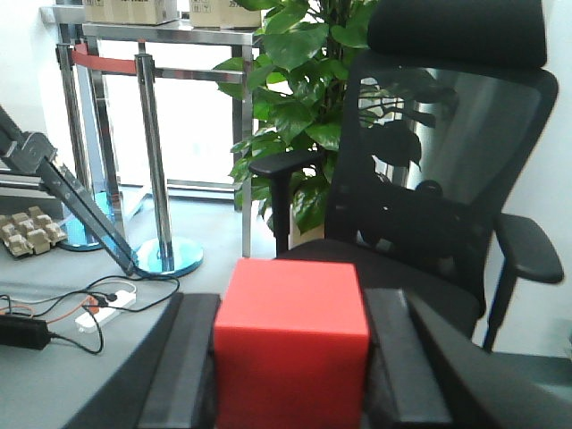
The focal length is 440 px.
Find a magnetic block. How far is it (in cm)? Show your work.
Location: (293, 344)
Opposite edges: (214, 343), (369, 343)
Span in pixels = 369 - 214 = 155 px
Physical span ≈ 3.0 cm
Depth = focal length × physical span / span in pixels = 440 × 3.0 / 155 = 8.5 cm
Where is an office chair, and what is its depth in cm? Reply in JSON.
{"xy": [428, 179], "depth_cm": 110.9}
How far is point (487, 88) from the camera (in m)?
1.004
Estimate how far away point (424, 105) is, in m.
1.089
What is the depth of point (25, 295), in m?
1.665
